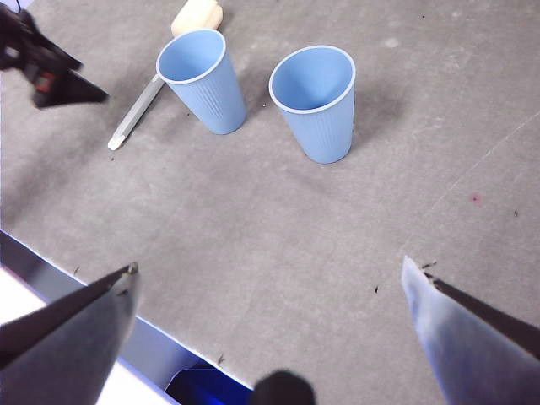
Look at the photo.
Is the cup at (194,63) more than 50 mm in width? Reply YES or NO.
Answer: YES.
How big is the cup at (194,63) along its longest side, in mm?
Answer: Approx. 118 mm.
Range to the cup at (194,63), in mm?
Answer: Approx. 456 mm.
